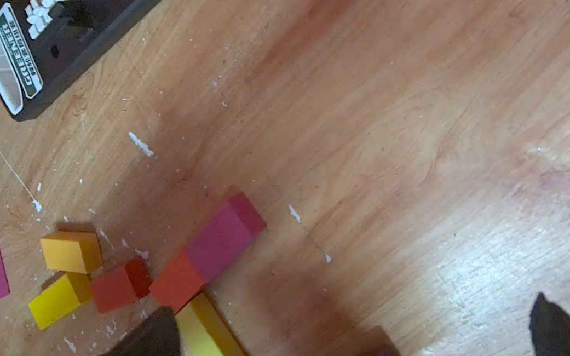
[request] which of the point at x=66, y=269 and the point at x=116, y=47 does the camera see from farther away
[A] the point at x=66, y=269
[B] the point at x=116, y=47
[reply] [A] the point at x=66, y=269
[request] I'd like to know which is nearer the camera: the point at x=439, y=98 or the point at x=243, y=145.
[A] the point at x=243, y=145
[B] the point at x=439, y=98
[reply] [B] the point at x=439, y=98
[request] What depth does the camera see the point at x=198, y=63 at?
[A] 102 mm
[B] 258 mm
[C] 410 mm
[D] 163 mm
[reply] [B] 258 mm
[request] Nearer to camera: the point at x=430, y=133, or the point at x=410, y=264?
[A] the point at x=430, y=133
[B] the point at x=410, y=264
[reply] [A] the point at x=430, y=133
[request] how far the point at x=116, y=47 from the point at x=430, y=133
[A] 989 mm
[B] 1978 mm
[C] 494 mm
[D] 247 mm
[reply] [D] 247 mm
[request] Let me check the distance from the point at x=66, y=269 to the point at x=439, y=98.
[A] 706 mm
[B] 363 mm
[C] 2671 mm
[D] 1373 mm
[reply] [B] 363 mm
